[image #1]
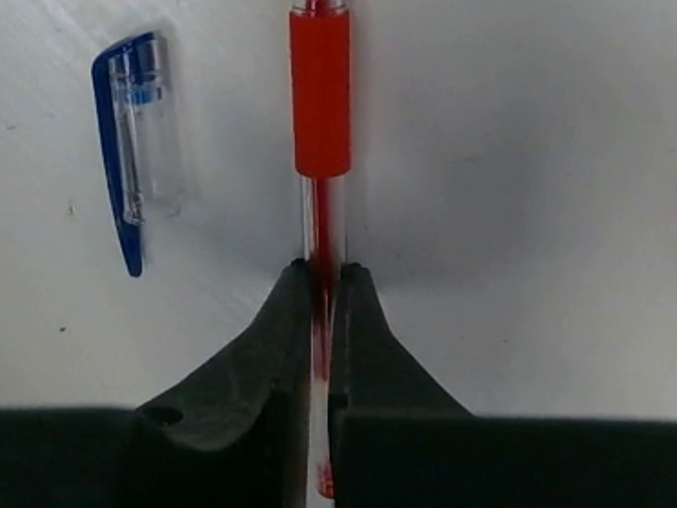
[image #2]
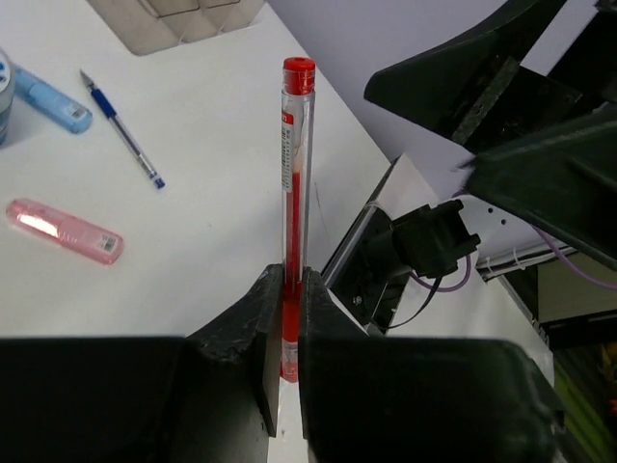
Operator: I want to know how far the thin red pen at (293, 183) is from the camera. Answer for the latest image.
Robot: From the lens, the thin red pen at (293, 183) is about 4.6 in away.
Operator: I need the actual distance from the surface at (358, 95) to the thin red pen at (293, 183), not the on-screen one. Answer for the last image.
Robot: In the real scene, the surface at (358, 95) and the thin red pen at (293, 183) are separated by 25.5 in, point to point.
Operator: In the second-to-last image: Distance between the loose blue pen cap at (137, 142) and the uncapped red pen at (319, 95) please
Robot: The uncapped red pen at (319, 95) lies at a distance from the loose blue pen cap at (137, 142) of about 1.5 in.
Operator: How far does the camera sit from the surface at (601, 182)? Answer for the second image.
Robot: The range from the camera to the surface at (601, 182) is 5.0 in.
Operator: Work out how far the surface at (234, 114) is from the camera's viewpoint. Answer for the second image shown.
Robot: Relative to the camera, the surface at (234, 114) sits at a depth of 19.3 in.
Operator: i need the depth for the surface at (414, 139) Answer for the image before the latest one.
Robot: The estimated depth of the surface at (414, 139) from the camera is 5.2 in.
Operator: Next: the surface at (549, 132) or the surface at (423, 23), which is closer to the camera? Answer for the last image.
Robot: Checking the surface at (549, 132) against the surface at (423, 23), the one with less depth is the surface at (549, 132).
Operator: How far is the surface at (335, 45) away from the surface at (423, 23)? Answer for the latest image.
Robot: Straight-line distance, the surface at (335, 45) to the surface at (423, 23): 6.1 in.
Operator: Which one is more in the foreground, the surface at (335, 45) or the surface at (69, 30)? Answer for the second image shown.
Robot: When the surface at (335, 45) and the surface at (69, 30) are compared by distance to the camera, the closer is the surface at (69, 30).
